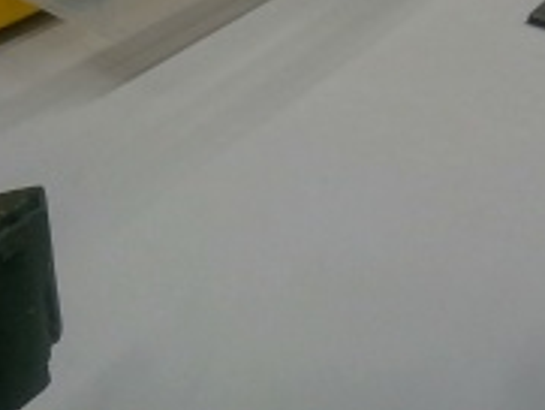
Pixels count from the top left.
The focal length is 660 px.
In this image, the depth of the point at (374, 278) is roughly 18 cm.
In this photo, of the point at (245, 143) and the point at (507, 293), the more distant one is the point at (245, 143).
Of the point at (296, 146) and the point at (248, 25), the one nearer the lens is the point at (296, 146).
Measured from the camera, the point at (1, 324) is 8 cm away.
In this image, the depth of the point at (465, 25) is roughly 29 cm.
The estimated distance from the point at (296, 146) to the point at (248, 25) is 9 cm.
